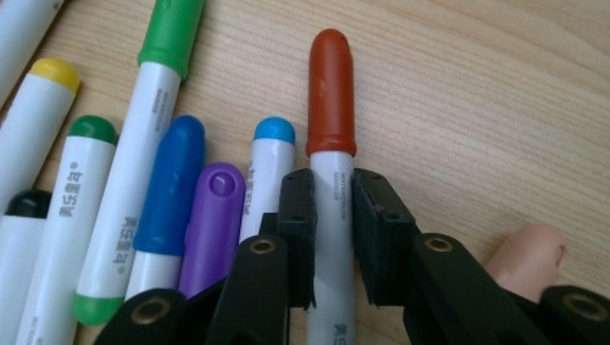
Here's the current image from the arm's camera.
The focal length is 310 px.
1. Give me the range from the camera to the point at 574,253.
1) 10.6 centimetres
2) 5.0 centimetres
1) 10.6 centimetres
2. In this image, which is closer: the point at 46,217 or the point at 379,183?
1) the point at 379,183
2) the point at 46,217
1) the point at 379,183
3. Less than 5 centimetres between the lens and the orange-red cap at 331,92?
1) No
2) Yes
1) No
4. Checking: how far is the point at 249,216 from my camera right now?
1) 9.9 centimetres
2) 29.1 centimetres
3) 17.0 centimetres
1) 9.9 centimetres
